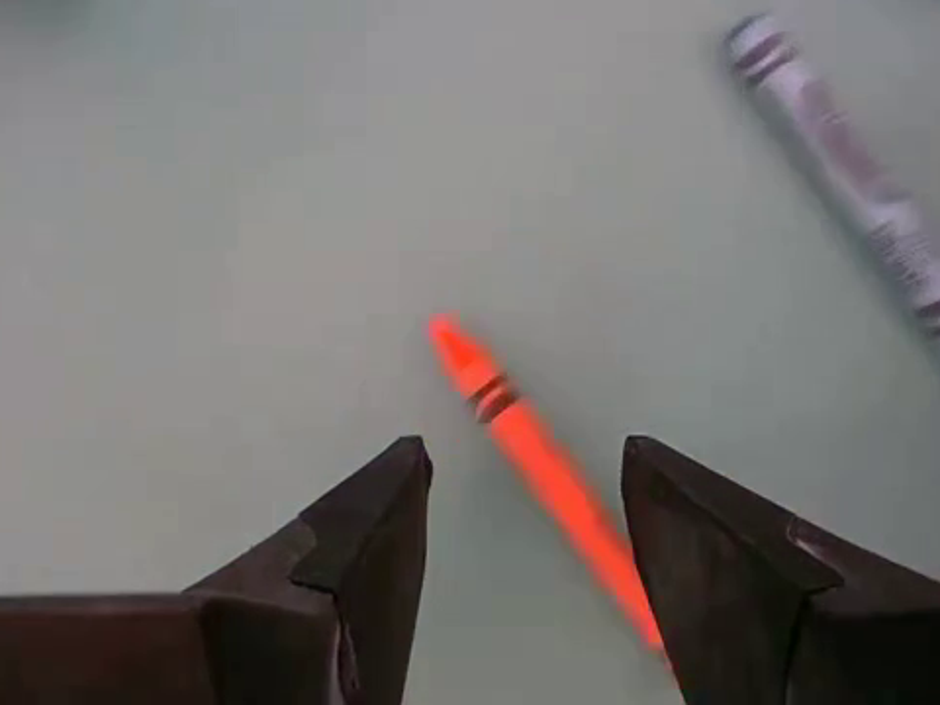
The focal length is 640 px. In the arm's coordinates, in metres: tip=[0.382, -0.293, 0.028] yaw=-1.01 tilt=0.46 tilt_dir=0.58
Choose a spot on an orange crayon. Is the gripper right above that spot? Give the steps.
Orange crayon: pixel (543, 472)
Going straight down, the gripper lands at: (518, 463)
Error right in the picture ≈ 0.005 m
Error up in the picture ≈ -0.002 m
Picture right, in the arm's axes = (cos(yaw), sin(yaw)) = (cos(-1.01), sin(-1.01)) = (0.532, -0.847)
Picture up, in the arm's axes = (-sin(yaw), cos(yaw)) = (0.847, 0.532)
Move = error right × picture right + error up × picture up = 0.005 × (0.532, -0.847) + (-0.002) × (0.847, 0.532) = (0.001, -0.005) m
Goal = tip + move = (0.382, -0.293) + (0.001, -0.005) = (0.383, -0.298) m
Distance to move = √(0.001² + (-0.005)²) = 0.005 m
Lined up (within 0.02 m)? 0.005 < 0.02, so yes
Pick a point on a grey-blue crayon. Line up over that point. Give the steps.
Grey-blue crayon: pixel (868, 206)
Going straight down, the gripper lands at: (518, 463)
Error right in the picture ≈ 0.069 m
Error up in the picture ≈ 0.050 m
Picture right, in the arm's axes = (cos(yaw), sin(yaw)) = (cos(-1.01), sin(-1.01)) = (0.532, -0.847)
Picture up, in the arm's axes = (-sin(yaw), cos(yaw)) = (0.847, 0.532)
Move = error right × picture right + error up × picture up = 0.069 × (0.532, -0.847) + 0.050 × (0.847, 0.532) = (0.079, -0.032) m
Goal = tip + move = (0.382, -0.293) + (0.079, -0.032) = (0.461, -0.325) m
Distance to move = √(0.079² + (-0.032)²) = 0.085 m
Lined up to begin with (within 0.02 m)? 0.085 ≥ 0.02, so no
